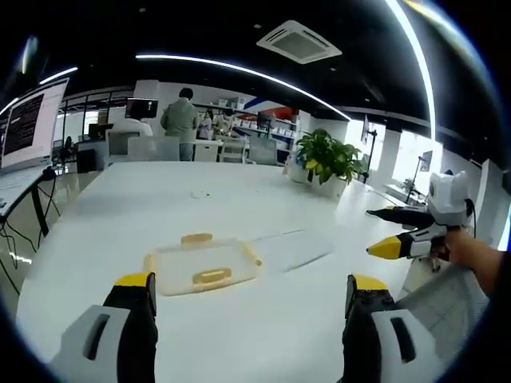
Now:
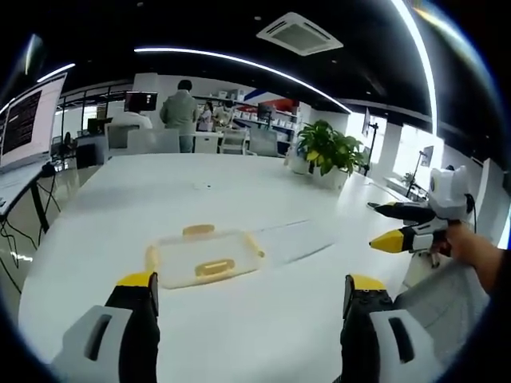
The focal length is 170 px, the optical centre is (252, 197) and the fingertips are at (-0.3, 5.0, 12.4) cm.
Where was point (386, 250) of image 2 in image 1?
[383, 257]
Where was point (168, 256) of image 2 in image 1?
[165, 264]
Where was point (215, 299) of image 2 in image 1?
[212, 307]
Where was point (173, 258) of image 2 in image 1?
[171, 266]
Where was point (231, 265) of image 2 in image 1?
[229, 273]
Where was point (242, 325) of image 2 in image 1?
[239, 332]
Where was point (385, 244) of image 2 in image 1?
[382, 250]
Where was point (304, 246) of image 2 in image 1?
[301, 255]
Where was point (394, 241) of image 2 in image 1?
[392, 247]
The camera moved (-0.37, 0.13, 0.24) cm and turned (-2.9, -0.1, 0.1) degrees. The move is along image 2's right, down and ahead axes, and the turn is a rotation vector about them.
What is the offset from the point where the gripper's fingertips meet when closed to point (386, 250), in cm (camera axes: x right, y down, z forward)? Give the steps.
In image 1: (383, 257)
Lens distortion: too large to triangulate
Depth ≈ 16.4 cm
Right of the camera ≈ 17.7 cm
Down from the camera ≈ 7.1 cm
From the fingertips = (right, down, depth) - fingertips = (17.7, 7.1, 16.4) - (-0.3, 5.0, 12.4) = (18.0, 2.1, 4.0) cm
Between the fingers? no
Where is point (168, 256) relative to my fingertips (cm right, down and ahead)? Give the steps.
In image 1: (165, 264)
Lens distortion: too large to triangulate
Depth ≈ 24.8 cm
Right of the camera ≈ -14.3 cm
Down from the camera ≈ 9.9 cm
From the fingertips = (right, down, depth) - fingertips = (-14.3, 9.9, 24.8) - (-0.3, 5.0, 12.4) = (-14.0, 4.9, 12.4) cm
Between the fingers? no
